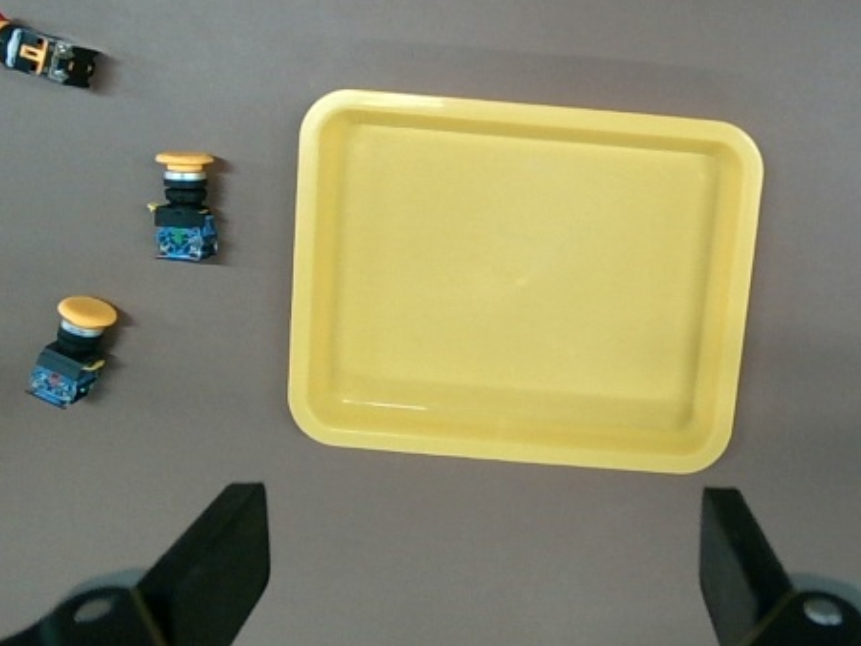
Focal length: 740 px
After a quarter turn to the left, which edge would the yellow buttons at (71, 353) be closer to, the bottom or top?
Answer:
bottom
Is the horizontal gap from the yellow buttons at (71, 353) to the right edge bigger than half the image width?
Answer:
yes
